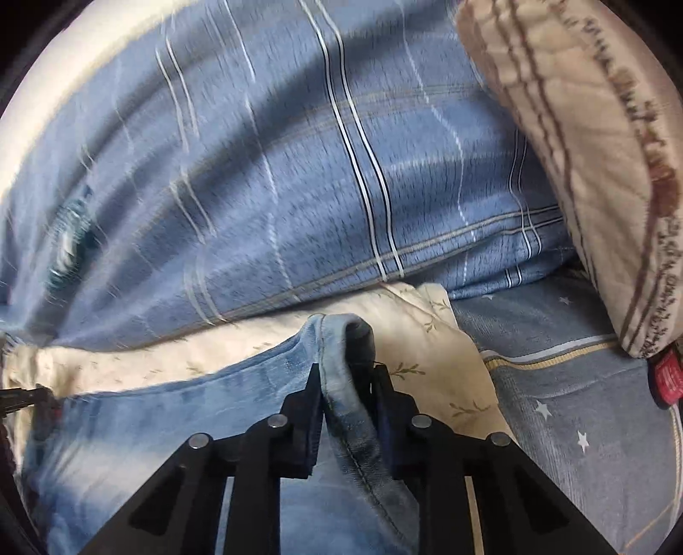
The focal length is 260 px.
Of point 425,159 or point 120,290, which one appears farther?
point 120,290

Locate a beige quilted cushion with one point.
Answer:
(598, 128)

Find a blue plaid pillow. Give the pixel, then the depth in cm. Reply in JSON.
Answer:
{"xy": [299, 171], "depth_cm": 20.6}

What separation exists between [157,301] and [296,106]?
23.3 cm

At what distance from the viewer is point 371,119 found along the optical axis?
0.195m

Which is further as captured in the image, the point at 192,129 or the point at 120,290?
the point at 120,290

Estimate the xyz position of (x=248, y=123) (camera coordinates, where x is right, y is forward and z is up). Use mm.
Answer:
(-88, 184, 160)

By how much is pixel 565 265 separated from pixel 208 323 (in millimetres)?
422

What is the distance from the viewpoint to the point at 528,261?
9.50 inches

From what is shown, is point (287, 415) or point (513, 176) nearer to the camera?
point (287, 415)

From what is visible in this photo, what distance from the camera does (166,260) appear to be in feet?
0.750

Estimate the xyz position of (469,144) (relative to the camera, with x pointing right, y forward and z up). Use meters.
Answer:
(0.111, 0.185, 0.141)

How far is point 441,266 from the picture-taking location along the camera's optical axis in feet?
0.776

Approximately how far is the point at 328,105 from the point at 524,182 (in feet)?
0.681

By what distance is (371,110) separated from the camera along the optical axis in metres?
0.194

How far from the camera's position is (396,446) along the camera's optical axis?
7.0 cm

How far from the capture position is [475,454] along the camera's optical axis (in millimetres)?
63

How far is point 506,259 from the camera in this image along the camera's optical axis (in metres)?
0.224

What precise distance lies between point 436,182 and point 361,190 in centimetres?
6.8
